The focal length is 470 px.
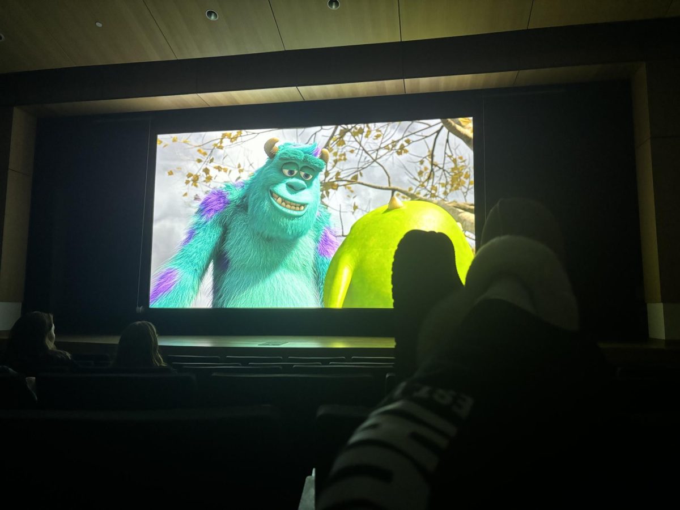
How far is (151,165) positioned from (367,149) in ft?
7.96

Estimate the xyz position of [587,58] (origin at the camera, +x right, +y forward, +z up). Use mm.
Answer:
(2178, 4137, 1730)

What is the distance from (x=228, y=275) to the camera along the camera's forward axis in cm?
484

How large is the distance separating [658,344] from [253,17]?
4.33 metres

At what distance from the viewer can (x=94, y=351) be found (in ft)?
12.7

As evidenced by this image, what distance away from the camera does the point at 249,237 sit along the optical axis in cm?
480

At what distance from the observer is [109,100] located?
4.95 meters

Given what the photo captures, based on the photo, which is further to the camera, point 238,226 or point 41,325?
point 238,226

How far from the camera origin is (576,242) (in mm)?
4371

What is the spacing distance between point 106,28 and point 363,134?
2585 millimetres

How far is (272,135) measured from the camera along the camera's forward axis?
5.01m

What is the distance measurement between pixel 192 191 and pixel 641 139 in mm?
4373

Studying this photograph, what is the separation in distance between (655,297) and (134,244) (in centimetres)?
507

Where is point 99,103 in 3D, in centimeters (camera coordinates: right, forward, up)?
(-257, 504, 162)

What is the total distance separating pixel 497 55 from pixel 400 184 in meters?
1.45

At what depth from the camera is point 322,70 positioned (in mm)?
4621

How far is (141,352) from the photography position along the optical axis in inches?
86.5

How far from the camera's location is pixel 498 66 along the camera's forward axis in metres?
4.29

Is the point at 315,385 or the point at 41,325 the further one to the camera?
the point at 41,325

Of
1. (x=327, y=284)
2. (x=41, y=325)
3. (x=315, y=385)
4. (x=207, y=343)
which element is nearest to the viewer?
(x=315, y=385)

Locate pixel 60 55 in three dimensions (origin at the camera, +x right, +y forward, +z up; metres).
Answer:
(-2.74, 4.62, 1.96)

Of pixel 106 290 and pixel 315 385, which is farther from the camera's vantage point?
pixel 106 290

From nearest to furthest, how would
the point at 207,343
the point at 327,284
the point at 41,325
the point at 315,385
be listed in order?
the point at 315,385 → the point at 41,325 → the point at 207,343 → the point at 327,284
